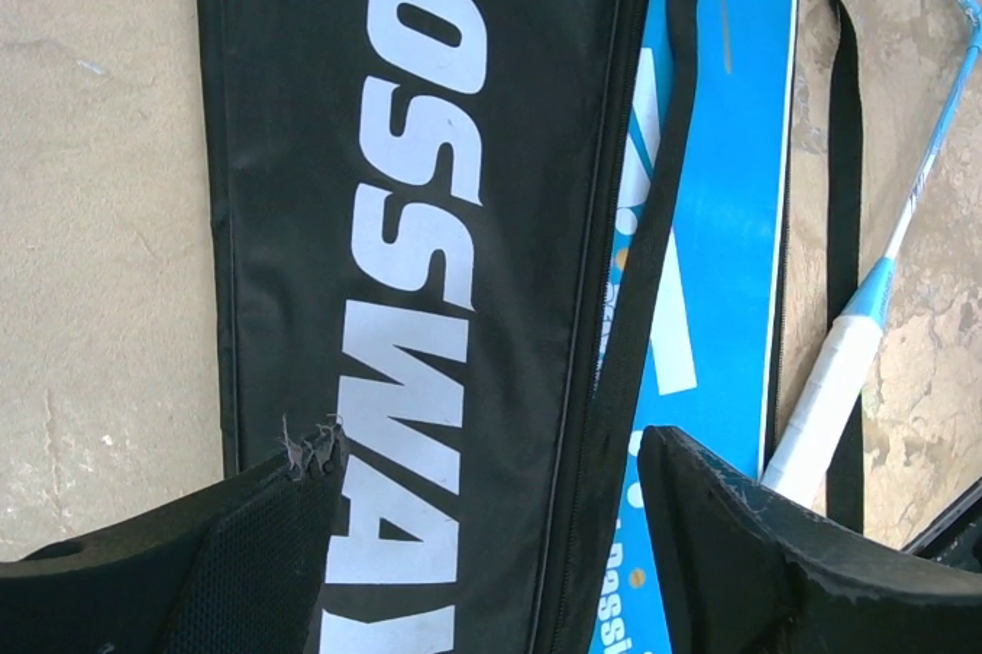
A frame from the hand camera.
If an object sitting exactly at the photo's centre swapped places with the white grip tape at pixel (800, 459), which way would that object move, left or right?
right
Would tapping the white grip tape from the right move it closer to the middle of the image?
yes
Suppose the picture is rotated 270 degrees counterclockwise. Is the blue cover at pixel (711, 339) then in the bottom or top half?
bottom
